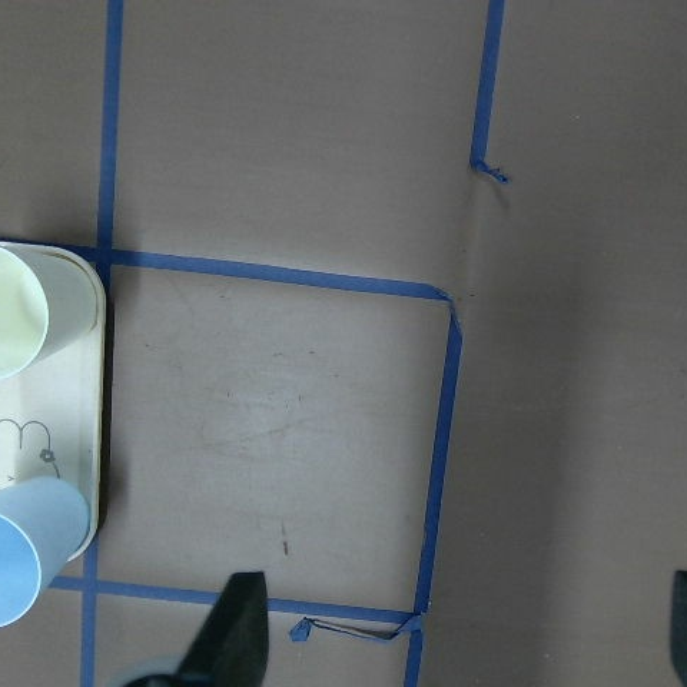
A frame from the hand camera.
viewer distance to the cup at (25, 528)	39.9 cm
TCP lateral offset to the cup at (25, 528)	Left 25.5 cm
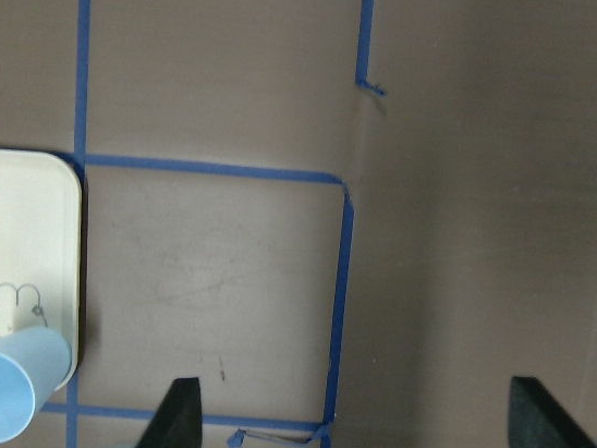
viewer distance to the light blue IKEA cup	43.3 cm
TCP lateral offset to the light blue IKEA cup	Left 27.5 cm
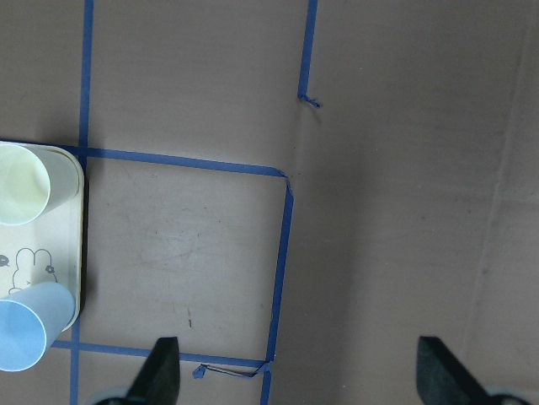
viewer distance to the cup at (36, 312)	39.9 cm
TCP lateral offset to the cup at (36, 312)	Left 25.4 cm
